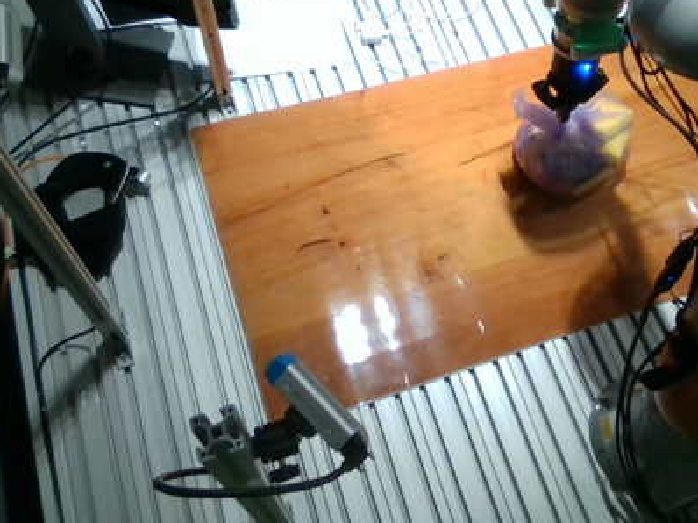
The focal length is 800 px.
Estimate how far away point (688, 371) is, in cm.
94.7
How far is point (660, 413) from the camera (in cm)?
98.5
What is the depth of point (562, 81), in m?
1.257
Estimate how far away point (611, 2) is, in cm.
108.8
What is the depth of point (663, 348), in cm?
98.7
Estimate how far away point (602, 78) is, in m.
1.284
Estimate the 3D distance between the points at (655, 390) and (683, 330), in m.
0.087
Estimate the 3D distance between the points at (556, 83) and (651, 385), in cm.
49.9
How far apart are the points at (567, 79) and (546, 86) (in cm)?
3.5
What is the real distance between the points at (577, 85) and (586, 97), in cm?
3.9
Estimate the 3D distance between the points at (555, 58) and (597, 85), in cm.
10.4
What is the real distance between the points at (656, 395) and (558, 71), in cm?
51.4
